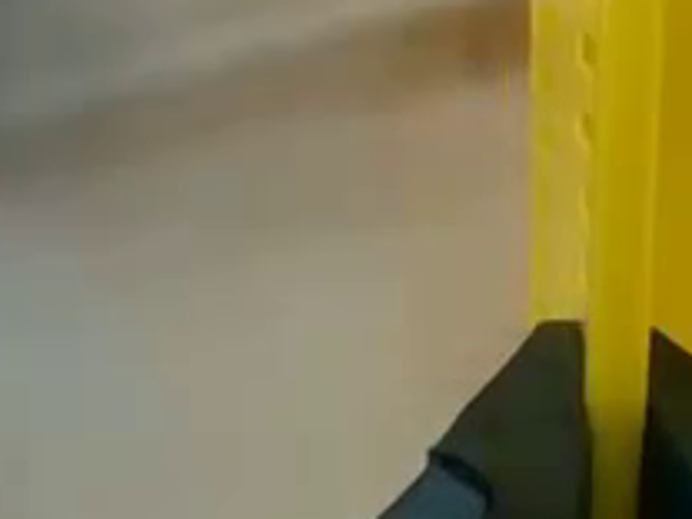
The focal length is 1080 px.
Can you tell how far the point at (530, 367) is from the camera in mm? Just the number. 91
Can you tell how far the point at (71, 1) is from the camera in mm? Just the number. 187
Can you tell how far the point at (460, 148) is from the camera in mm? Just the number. 195
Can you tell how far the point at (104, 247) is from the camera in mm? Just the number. 197
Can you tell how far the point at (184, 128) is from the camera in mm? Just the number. 193
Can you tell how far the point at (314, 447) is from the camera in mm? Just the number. 209
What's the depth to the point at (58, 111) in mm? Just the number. 191
